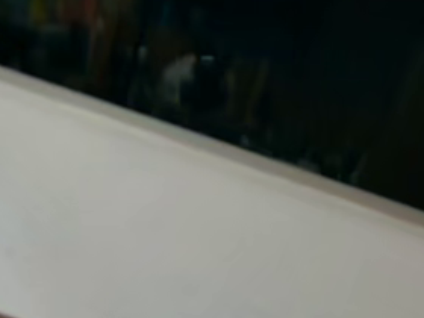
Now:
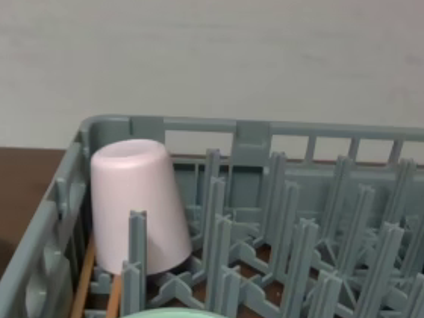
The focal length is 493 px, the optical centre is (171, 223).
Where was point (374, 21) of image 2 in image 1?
[290, 316]
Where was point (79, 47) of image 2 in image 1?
[88, 271]
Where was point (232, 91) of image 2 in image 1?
out of view
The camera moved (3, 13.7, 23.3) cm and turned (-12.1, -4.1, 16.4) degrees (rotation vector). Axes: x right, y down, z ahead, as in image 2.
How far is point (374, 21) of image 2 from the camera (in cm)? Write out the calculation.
Match in image 1: (290, 316)
Lens distortion: small
Corrected for the turn = (290, 316) rotated by (12.1, 4.1, -16.4) degrees = (333, 170)
Disparity in y = 170 - 21 = 149 px
Pixels from centre = 170 - 223 = -53 px
Depth = (focal length · move down - pixels from centre · move ahead) / disparity = (493 · 13.7 - (-53) · 23.3) / 149 = (6754.1 - (-1234.9)) / 149 = 7989 / 149 = 53.6 cm
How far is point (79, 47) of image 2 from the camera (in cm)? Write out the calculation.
Match in image 1: (88, 271)
Lens distortion: small
Corrected for the turn = (88, 271) rotated by (12.1, 4.1, -16.4) degrees = (126, 184)
Disparity in y = 184 - 47 = 137 px
Pixels from centre = 184 - 223 = -39 px
Depth = (focal length · move down - pixels from centre · move ahead) / disparity = (493 · 13.7 - (-39) · 23.3) / 137 = (6754.1 - (-908.7)) / 137 = 7662.8 / 137 = 55.9 cm
